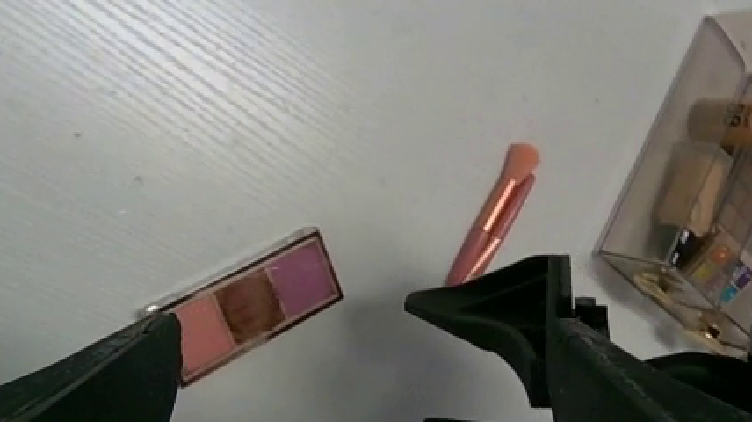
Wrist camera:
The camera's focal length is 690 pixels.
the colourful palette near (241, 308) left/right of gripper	left
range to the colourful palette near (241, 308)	0.370 m
